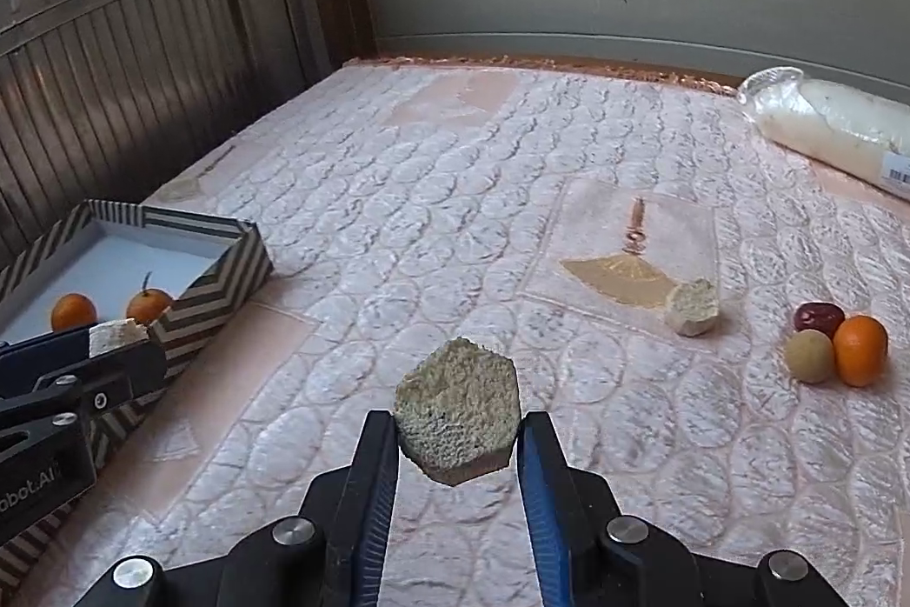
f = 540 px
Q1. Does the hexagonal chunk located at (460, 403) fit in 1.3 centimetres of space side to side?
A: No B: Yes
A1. A: No

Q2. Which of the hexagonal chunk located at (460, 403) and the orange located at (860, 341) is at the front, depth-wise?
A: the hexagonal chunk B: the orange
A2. A: the hexagonal chunk

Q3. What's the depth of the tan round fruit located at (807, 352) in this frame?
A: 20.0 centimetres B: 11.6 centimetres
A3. A: 20.0 centimetres

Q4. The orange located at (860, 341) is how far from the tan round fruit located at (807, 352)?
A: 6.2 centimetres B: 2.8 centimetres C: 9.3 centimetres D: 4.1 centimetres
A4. B: 2.8 centimetres

